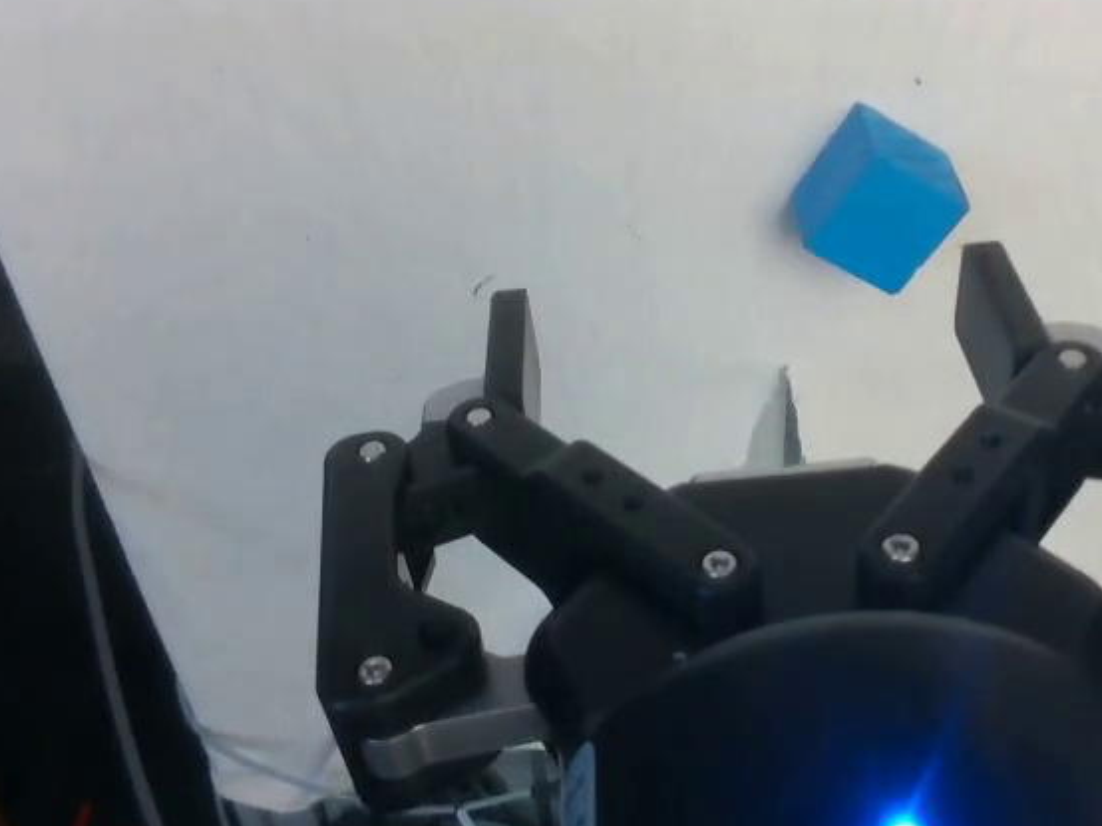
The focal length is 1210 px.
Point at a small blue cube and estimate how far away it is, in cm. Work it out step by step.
Position in the image: (878, 200)
Opposite edges: (835, 264), (923, 140)
Size in the image = √((923 − 835)² + (264 − 140)²) = 152 px
Physical size ≈ 6.5 cm
Distance from the camera = focal length × physical size / size in the image = 1210 × 6.5 / 152 = 51.7 cm
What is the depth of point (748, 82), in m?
0.52
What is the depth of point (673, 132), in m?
0.53
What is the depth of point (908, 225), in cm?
50.0
